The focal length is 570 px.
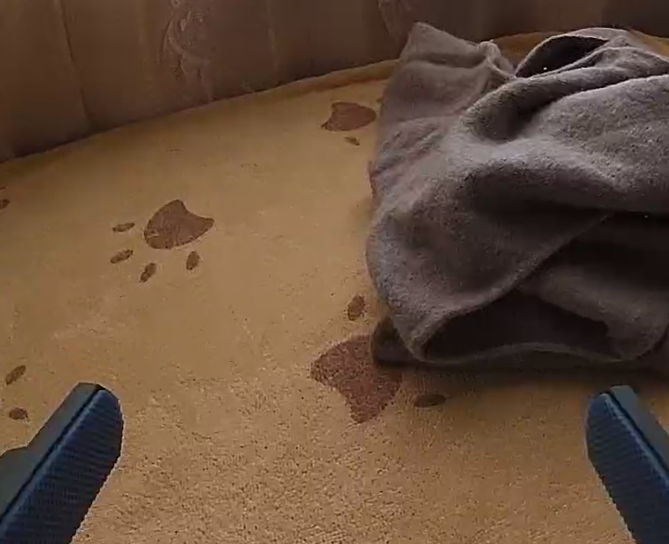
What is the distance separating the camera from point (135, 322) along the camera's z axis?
0.889ft

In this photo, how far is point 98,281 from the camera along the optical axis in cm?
29.5

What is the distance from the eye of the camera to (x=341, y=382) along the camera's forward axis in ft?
0.769

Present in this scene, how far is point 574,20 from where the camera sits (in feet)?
1.419

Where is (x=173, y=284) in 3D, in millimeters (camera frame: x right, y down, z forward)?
(-83, 7, 288)

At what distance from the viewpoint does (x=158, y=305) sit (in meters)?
0.278

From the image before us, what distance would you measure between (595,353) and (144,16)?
33.9cm

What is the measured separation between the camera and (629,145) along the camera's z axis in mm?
209

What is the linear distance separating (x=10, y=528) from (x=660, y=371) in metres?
0.225

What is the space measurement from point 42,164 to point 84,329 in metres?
0.182

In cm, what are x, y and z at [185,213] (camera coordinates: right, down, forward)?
(-8.8, -3.4, 32.8)

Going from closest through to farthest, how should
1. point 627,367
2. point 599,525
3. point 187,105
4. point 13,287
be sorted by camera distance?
point 599,525 < point 627,367 < point 13,287 < point 187,105

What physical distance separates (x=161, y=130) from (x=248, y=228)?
0.140 m

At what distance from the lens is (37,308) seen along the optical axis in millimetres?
284

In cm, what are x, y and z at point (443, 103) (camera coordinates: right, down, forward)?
(6.4, -9.9, 32.2)

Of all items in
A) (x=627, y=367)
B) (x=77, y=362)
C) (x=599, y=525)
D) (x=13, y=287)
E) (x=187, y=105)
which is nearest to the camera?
(x=599, y=525)

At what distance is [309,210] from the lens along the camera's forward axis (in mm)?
317

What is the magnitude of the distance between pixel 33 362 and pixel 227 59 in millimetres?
257

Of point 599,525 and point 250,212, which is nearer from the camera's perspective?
point 599,525

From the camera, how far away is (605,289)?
206 millimetres

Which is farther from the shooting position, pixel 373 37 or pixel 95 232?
pixel 373 37

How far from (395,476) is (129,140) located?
30.9 centimetres

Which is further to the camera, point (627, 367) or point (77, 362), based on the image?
point (77, 362)
